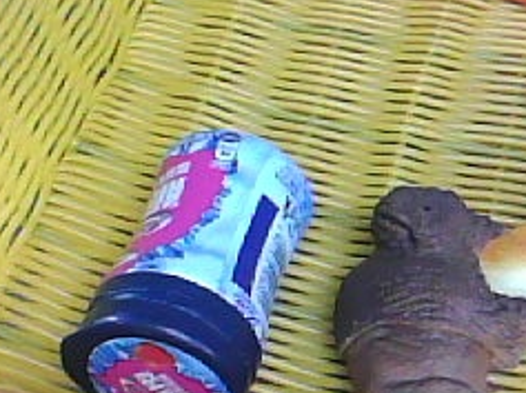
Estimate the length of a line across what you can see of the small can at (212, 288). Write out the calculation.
Real span ≈ 4.2 cm
Endpoints: (130, 242), (268, 319)
Span in the image = √((268 − 130)² + (319 − 242)²) = 158 px
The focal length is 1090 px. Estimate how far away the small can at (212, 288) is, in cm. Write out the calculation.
Distance from the camera = focal length × real span / span in the image = 1090 × 4.2 / 158 = 29.0 cm
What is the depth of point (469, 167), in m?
0.374
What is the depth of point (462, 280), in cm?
30.6
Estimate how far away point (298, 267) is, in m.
0.341
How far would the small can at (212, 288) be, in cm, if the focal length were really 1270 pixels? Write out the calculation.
Distance from the camera = focal length × real span / span in the image = 1270 × 4.2 / 158 = 33.8 cm
